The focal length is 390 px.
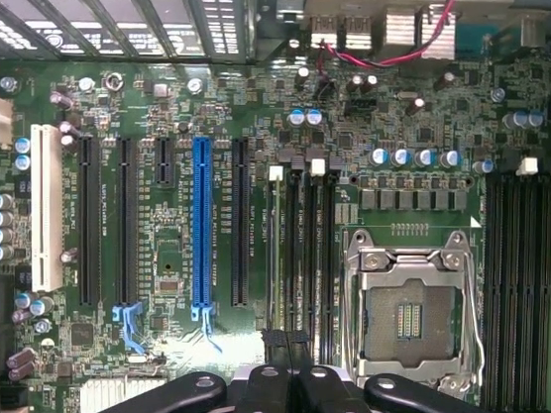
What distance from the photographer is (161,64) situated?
0.21 metres

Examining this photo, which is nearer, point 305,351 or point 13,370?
point 305,351

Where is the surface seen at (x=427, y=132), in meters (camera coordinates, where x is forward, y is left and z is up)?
(0.222, -0.086, 0.042)

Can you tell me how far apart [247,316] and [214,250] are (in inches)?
1.63

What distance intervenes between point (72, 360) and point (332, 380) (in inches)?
6.75

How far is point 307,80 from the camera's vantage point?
0.22 m

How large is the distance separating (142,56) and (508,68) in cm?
20.5

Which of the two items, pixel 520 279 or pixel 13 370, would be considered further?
pixel 520 279

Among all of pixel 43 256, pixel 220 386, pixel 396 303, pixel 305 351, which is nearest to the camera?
pixel 220 386

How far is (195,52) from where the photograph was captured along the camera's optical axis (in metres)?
0.20

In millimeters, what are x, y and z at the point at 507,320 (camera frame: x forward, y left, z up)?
(219, -132, -65)

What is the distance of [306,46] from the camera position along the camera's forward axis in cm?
21.4

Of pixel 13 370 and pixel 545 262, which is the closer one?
pixel 13 370

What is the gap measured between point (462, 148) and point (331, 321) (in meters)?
0.12

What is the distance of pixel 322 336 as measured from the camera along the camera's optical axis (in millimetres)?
216

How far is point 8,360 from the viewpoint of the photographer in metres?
0.20

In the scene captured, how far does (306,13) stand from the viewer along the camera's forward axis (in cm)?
19.8

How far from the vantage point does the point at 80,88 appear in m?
0.21

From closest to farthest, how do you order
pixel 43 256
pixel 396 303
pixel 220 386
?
pixel 220 386 < pixel 43 256 < pixel 396 303

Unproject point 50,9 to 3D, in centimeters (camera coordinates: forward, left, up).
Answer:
(16.0, 9.2, 8.1)

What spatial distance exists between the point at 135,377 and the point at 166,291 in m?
0.05

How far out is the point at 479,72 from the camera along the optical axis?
0.23m
